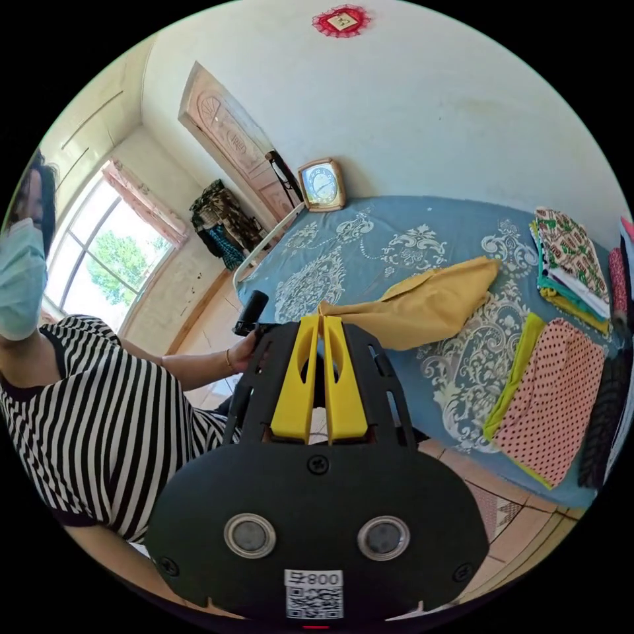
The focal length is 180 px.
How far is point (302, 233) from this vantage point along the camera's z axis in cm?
133.7

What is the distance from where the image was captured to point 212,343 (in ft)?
8.406

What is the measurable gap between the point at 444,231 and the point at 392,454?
0.986m

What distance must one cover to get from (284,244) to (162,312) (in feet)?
10.110

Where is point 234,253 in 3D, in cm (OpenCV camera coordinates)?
(-136.9, -114.3, 273.6)

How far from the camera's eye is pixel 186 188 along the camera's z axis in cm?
229.4

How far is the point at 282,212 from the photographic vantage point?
7.221 ft

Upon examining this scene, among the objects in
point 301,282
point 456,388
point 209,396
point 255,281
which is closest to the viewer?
point 456,388

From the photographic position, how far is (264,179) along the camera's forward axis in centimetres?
176.4

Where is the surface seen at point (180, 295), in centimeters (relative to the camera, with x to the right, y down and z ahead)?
(-266.8, -53.3, 298.8)

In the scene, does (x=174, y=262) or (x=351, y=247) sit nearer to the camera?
(x=351, y=247)

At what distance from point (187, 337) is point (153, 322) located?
2.493ft

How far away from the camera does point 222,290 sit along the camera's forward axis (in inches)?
128.43

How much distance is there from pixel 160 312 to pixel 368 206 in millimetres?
3780

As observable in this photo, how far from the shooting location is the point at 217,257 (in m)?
3.148

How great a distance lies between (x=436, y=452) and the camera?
2.504 feet

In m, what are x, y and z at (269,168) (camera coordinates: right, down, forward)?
(-0.513, -1.637, 1.516)

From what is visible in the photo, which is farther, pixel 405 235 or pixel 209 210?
pixel 209 210

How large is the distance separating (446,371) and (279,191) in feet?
7.544

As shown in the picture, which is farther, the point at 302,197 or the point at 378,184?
the point at 302,197

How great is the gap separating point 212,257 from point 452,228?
3.738m

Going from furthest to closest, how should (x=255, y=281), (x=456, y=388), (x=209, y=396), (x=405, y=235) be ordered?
(x=209, y=396), (x=255, y=281), (x=405, y=235), (x=456, y=388)

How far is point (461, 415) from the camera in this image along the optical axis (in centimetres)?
37.4
